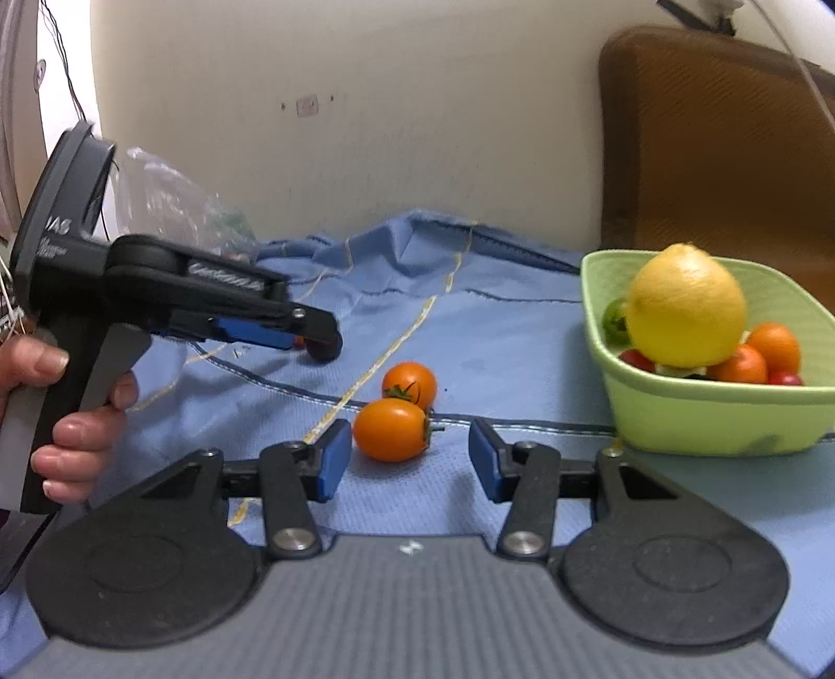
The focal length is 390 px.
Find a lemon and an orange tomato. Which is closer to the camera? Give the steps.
Lemon: at (685, 303), depth ≈ 14.3 cm
Orange tomato: at (410, 380), depth ≈ 20.3 cm
Compare the depths: 14.3 < 20.3
Closer: lemon
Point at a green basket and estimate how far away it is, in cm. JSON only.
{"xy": [659, 413], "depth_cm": 13.4}
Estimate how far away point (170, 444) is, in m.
0.212
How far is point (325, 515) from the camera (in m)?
0.160
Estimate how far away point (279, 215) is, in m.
0.535
